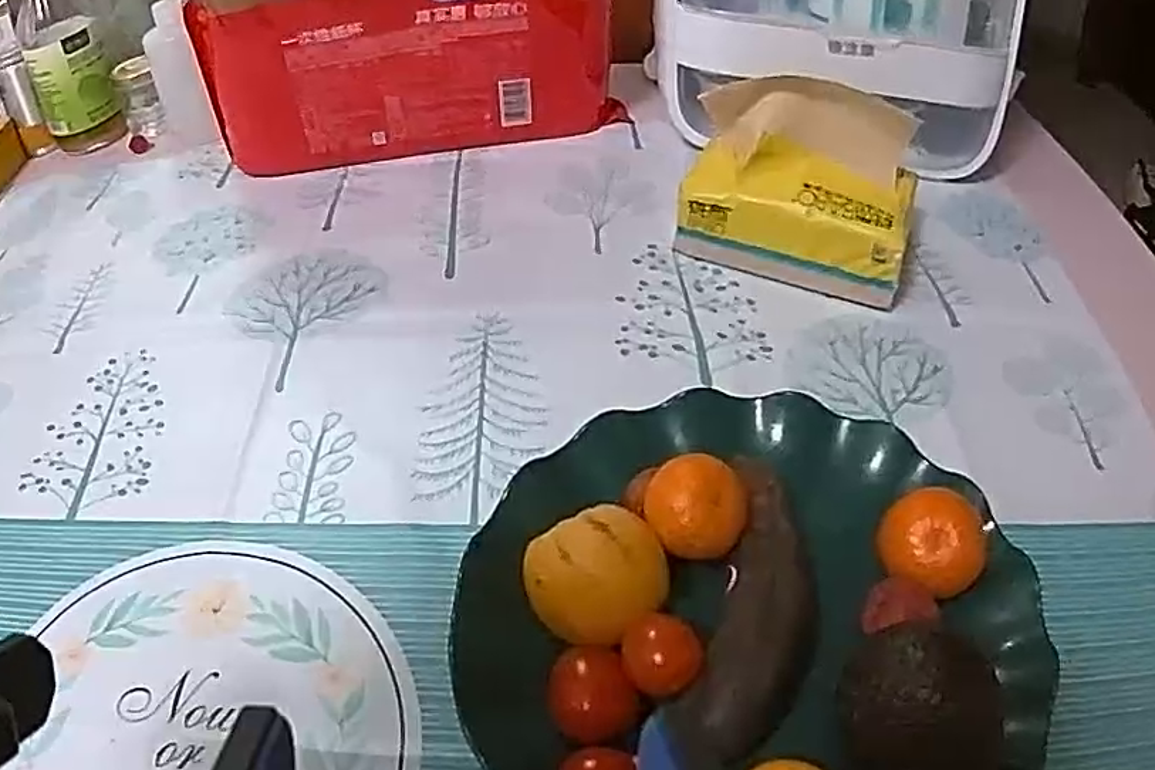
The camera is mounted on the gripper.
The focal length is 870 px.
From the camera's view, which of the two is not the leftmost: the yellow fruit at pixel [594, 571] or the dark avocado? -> The dark avocado
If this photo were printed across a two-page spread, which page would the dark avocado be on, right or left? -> Right
